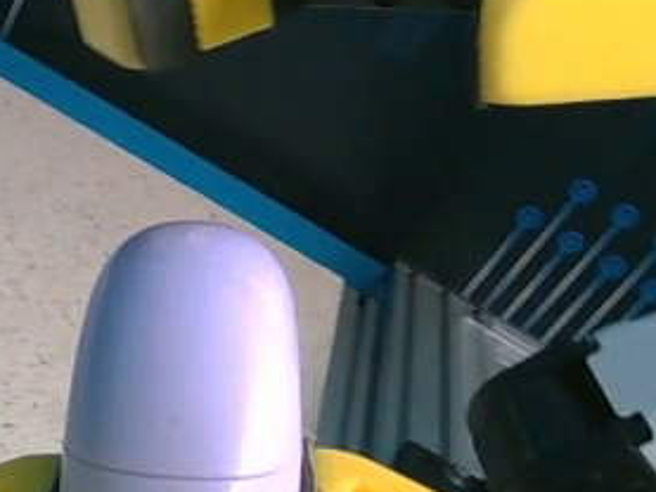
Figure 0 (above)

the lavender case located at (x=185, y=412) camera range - 7.0 centimetres
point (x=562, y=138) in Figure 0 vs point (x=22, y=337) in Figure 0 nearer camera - point (x=22, y=337) in Figure 0
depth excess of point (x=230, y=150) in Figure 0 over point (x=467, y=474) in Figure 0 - 15.8 centimetres
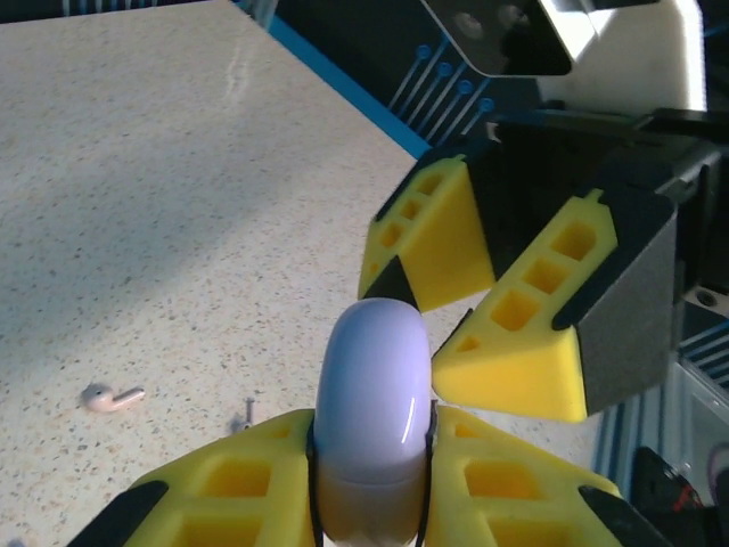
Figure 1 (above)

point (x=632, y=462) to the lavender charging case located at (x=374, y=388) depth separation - 39.4 centimetres
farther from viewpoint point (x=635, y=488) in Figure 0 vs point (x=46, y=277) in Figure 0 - point (x=46, y=277) in Figure 0
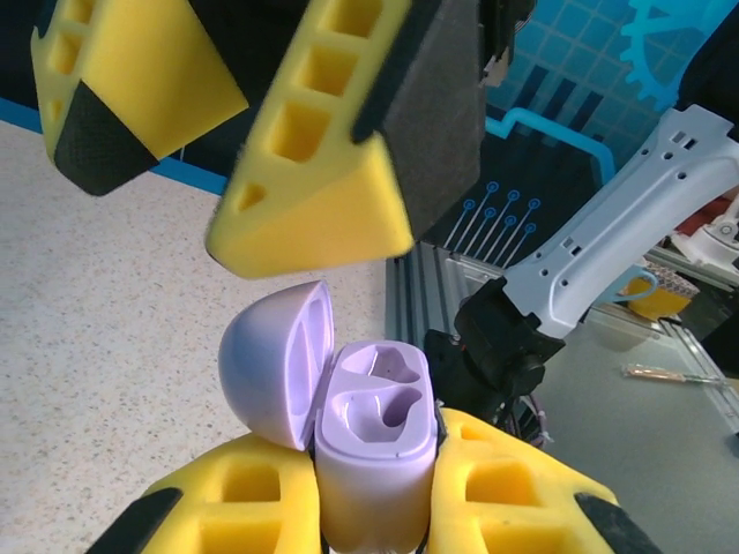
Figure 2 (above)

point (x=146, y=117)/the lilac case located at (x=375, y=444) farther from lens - point (x=146, y=117)
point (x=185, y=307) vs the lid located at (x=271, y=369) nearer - the lid located at (x=271, y=369)
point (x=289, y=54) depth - 8.2 centimetres
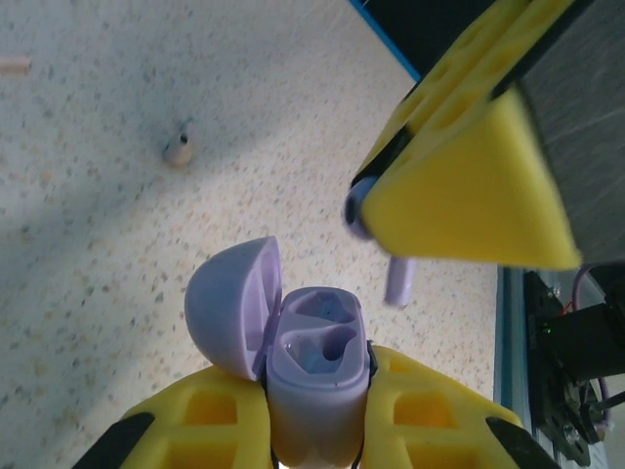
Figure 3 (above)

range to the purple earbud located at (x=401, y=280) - 9.2 centimetres
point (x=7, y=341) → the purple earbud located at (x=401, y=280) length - 12.6 centimetres
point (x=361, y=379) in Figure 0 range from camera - 62.6 centimetres
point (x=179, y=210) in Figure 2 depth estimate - 56.2 centimetres
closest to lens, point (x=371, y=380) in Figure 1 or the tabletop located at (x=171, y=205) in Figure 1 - point (x=371, y=380) in Figure 1
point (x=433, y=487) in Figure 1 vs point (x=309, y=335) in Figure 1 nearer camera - point (x=433, y=487) in Figure 1
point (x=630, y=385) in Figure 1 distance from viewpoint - 12.1 centimetres
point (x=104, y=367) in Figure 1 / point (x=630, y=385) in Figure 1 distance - 30.0 centimetres
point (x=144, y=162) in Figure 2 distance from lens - 12.3 centimetres
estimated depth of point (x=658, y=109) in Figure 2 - 60.1 centimetres
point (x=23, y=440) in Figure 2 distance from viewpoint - 30.7 centimetres
